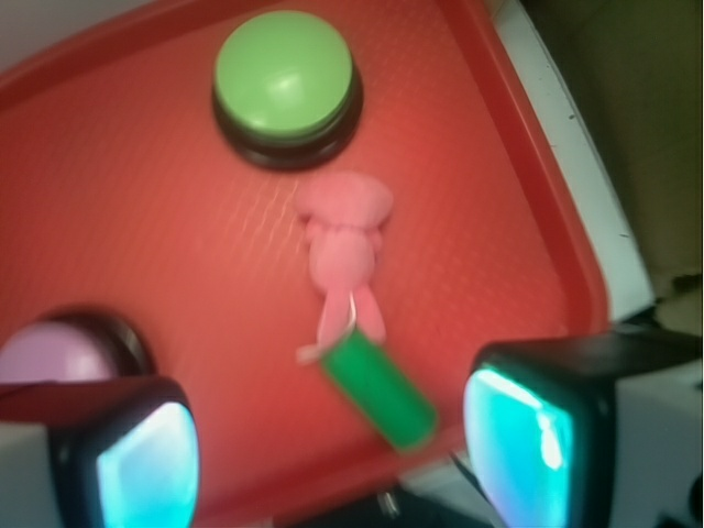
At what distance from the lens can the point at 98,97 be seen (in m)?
0.214

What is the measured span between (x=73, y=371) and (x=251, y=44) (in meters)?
0.186

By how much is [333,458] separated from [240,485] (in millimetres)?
54

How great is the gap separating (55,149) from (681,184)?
36.5 cm

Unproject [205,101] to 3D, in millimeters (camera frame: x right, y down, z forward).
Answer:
(-78, -102, 216)

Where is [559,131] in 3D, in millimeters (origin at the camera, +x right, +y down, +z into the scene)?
(145, -89, 225)

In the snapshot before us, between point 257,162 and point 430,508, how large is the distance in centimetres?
21.2

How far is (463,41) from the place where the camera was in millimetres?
219

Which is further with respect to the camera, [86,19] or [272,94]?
[86,19]

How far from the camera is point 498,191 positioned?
0.708 ft

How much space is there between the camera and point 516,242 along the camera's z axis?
0.213 m

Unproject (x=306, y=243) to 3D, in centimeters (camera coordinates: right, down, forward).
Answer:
(-1.5, -1.4, 19.3)

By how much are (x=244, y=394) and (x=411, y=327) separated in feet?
0.329

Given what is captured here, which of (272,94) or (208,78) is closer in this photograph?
(272,94)

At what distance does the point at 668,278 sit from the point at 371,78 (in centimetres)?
22.0

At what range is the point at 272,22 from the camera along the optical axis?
18.5 centimetres

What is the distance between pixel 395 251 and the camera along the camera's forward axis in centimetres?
21.0

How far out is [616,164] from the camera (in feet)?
0.706

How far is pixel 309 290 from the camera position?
206 mm

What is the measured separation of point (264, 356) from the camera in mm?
201
